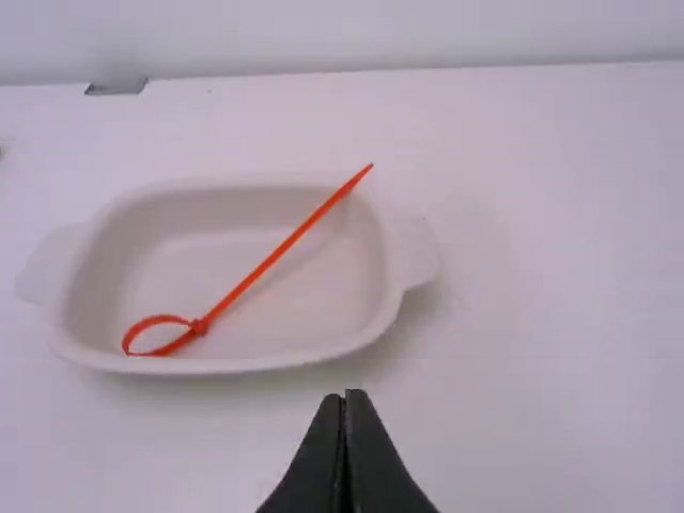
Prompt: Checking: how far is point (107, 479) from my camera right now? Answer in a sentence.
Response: Point (107, 479) appears at a camera distance of 20.7 centimeters.

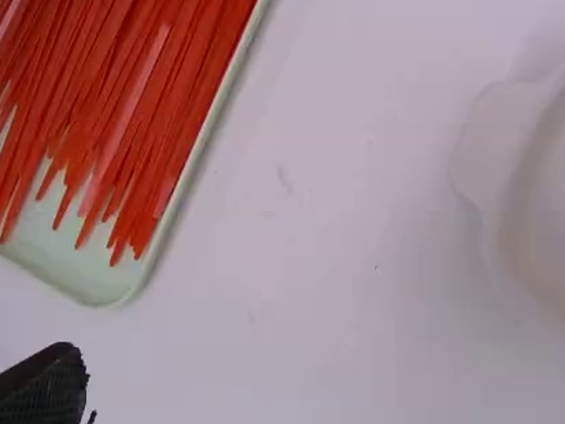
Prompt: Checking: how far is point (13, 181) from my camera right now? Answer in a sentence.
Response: Point (13, 181) appears at a camera distance of 36.8 centimeters.

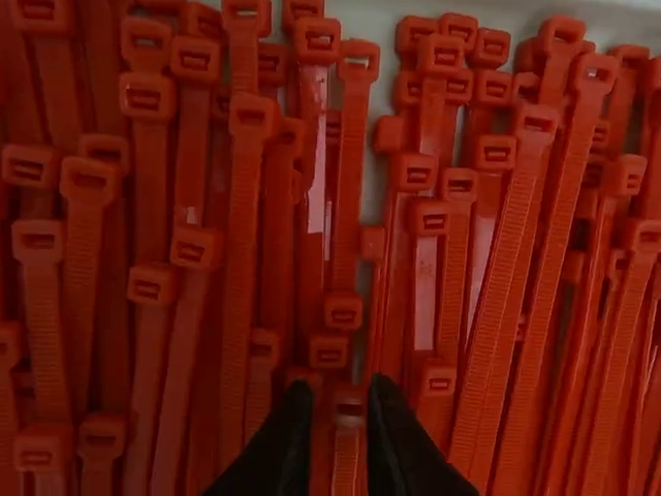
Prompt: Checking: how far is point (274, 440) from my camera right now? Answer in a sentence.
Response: Point (274, 440) appears at a camera distance of 7.0 centimeters.

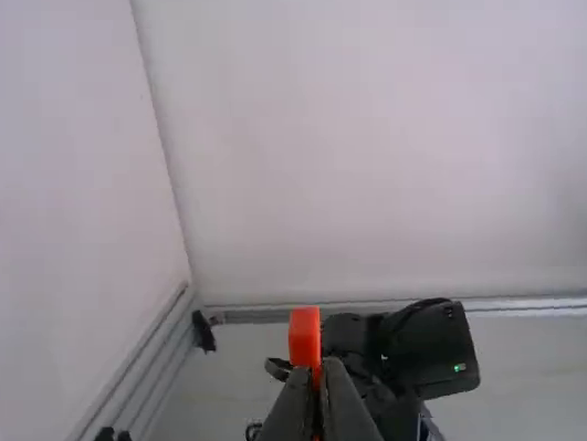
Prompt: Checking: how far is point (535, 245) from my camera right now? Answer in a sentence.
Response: Point (535, 245) appears at a camera distance of 90.9 centimeters.

